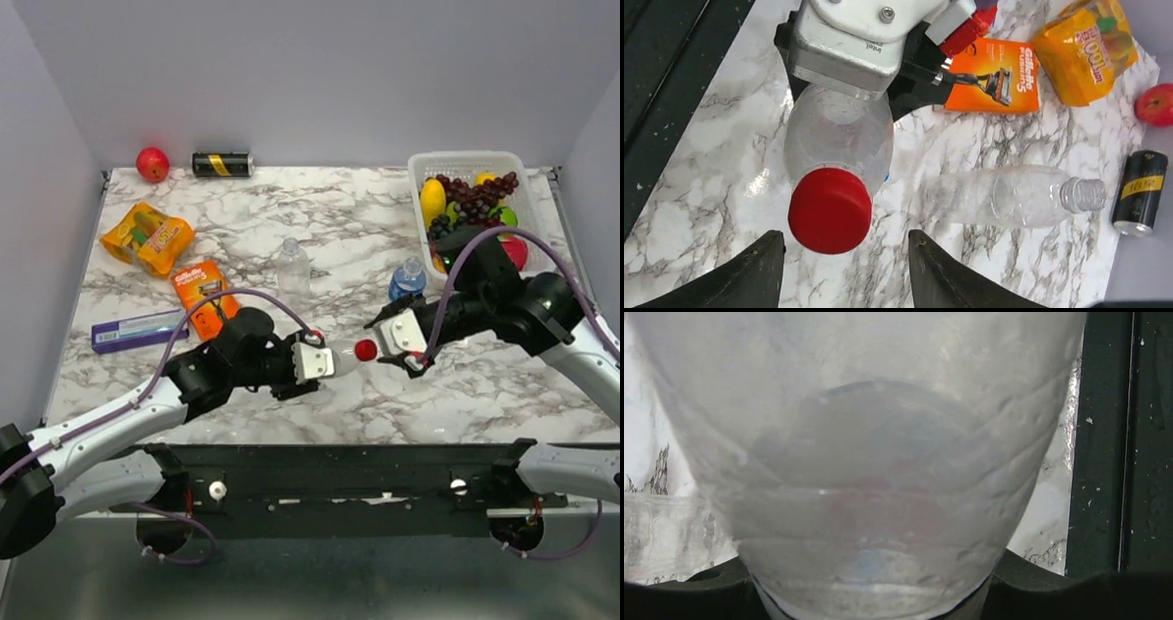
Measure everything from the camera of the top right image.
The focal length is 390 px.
Edge to edge, how wide is the red cap seen at (830, 208)? Answer in centimetres. Return JSON. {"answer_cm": 3.0}
